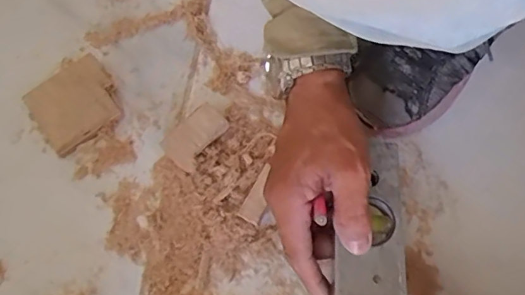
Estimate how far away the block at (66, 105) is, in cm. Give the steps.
Edges: (39, 130), (110, 76)
Actual size ≈ 8.4 cm
Size in the image = sqrt((110 - 39)^2 + (130 - 76)^2) = 89 px
Focal length ≈ 500 px
Depth = focal length * actual size / size in the image = 500 * 8.4 / 89 = 47.2 cm
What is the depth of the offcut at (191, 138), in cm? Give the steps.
Edges: (216, 109), (173, 162)
Actual size ≈ 6.1 cm
Size in the image = sqrt((216 - 173)^2 + (162 - 109)^2) = 68 px
Depth = focal length * actual size / size in the image = 500 * 6.1 / 68 = 44.9 cm
